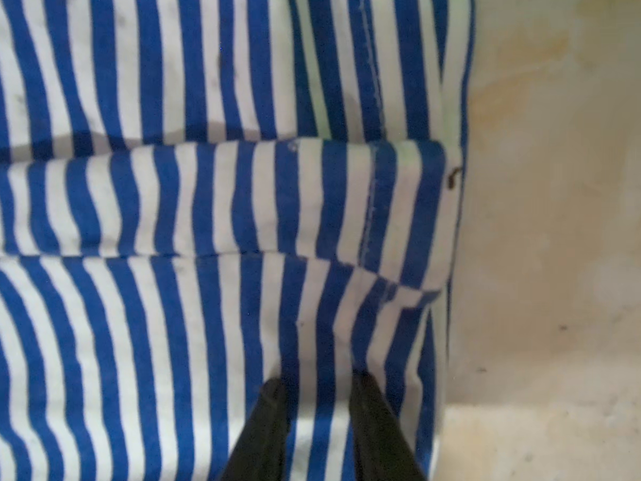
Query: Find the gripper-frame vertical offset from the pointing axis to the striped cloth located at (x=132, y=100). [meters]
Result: 0.071 meters up.
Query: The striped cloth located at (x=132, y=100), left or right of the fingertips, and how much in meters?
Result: 0.039 meters left.
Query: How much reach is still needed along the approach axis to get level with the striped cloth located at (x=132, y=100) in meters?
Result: 0.018 meters.
